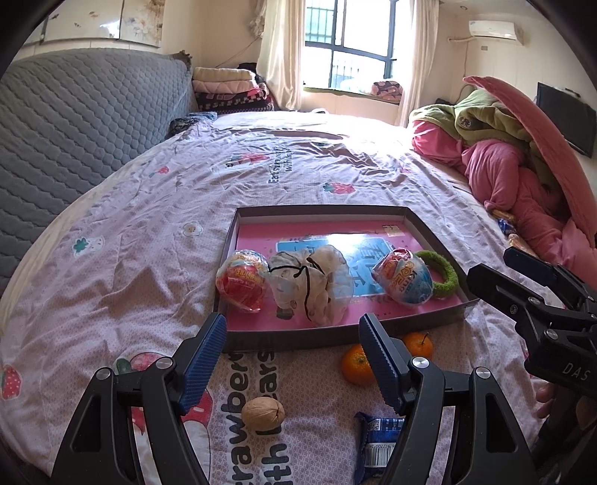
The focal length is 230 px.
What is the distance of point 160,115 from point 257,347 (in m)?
1.259

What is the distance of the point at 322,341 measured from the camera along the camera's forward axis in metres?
0.200

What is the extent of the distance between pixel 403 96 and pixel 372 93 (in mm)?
418

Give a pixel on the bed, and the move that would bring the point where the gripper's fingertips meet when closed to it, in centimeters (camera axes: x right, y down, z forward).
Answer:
[123, 239], offset (-28.8, -6.2, 17.7)

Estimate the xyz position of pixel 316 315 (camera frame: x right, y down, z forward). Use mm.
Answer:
(19, 55, 205)

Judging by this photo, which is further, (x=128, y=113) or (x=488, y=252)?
(x=128, y=113)

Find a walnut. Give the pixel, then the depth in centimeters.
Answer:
(262, 410), 14.1 centimeters

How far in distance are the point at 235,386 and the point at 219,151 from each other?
64.8cm

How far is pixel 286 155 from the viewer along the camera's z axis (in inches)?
23.94

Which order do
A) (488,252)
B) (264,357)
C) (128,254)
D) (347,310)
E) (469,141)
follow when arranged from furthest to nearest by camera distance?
(469,141) > (488,252) > (128,254) > (347,310) > (264,357)

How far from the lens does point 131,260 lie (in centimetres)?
27.2

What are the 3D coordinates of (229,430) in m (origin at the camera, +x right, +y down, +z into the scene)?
(-0.054, 0.143, 0.143)

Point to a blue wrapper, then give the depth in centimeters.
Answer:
(377,440), 12.5 centimeters

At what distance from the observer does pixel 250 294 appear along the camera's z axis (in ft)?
0.705

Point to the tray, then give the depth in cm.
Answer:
(401, 239), 34.4 cm

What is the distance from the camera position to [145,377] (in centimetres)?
6.1

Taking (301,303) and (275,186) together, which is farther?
(275,186)

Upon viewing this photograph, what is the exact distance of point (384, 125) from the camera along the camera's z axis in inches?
47.23

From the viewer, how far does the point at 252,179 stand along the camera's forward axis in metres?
0.487

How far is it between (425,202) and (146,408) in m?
0.575

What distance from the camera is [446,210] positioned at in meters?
0.456

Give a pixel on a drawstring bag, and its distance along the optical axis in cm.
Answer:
(313,282), 20.7 cm
